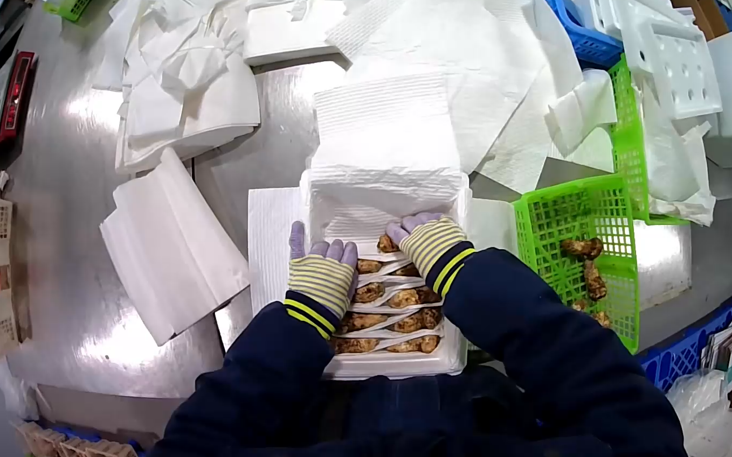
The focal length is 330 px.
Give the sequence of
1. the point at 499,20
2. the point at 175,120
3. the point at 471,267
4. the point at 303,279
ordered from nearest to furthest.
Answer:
the point at 471,267, the point at 303,279, the point at 175,120, the point at 499,20

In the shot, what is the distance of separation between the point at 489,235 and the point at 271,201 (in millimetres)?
365

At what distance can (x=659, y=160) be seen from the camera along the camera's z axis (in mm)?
391

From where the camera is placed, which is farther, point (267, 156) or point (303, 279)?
point (267, 156)

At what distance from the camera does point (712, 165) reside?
1.734ft

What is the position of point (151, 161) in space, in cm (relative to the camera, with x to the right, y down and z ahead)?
(-41.1, -12.8, 52.2)

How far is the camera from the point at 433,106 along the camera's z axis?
47.5cm

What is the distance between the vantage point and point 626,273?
0.454 meters

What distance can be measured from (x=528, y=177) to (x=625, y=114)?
25.3cm

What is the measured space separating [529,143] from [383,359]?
1.438 feet

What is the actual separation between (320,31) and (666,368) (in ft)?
6.863

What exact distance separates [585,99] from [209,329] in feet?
2.608

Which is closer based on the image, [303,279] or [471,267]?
[471,267]

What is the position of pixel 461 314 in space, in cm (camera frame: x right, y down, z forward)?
(10.6, 9.8, 35.4)

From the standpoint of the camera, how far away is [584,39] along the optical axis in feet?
1.504

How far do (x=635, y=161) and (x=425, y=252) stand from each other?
44.6 cm

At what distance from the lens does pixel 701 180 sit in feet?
1.299

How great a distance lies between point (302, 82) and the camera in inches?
20.42

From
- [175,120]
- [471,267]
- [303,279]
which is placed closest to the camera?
[471,267]

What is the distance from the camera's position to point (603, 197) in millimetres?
499

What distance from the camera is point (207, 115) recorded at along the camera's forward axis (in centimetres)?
47.7

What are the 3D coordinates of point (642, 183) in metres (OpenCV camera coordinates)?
(0.490, -0.092, 0.438)
